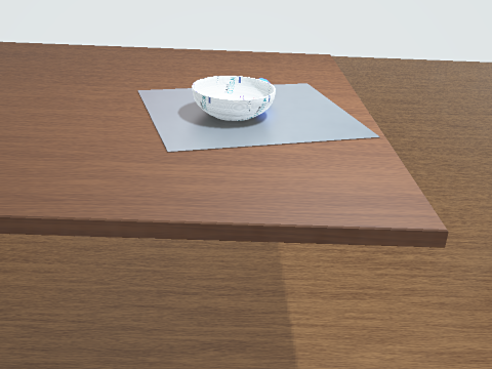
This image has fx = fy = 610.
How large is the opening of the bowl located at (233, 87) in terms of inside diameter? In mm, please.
153 mm
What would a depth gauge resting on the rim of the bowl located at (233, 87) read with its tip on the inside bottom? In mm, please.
48 mm
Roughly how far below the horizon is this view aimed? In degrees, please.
26 deg
